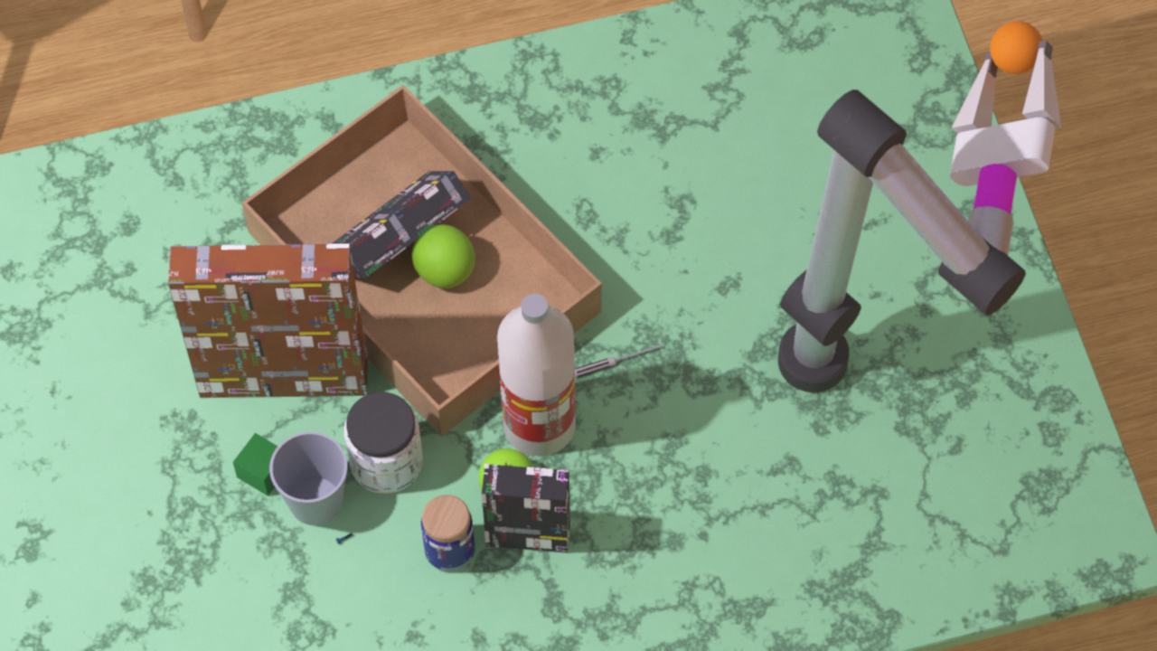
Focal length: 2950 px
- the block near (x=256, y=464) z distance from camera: 3.52 m
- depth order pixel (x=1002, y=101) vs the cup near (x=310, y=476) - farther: Pixel (x=1002, y=101)
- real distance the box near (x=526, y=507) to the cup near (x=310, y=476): 0.30 m
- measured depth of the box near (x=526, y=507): 3.41 m
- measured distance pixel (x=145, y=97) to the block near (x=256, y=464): 1.17 m
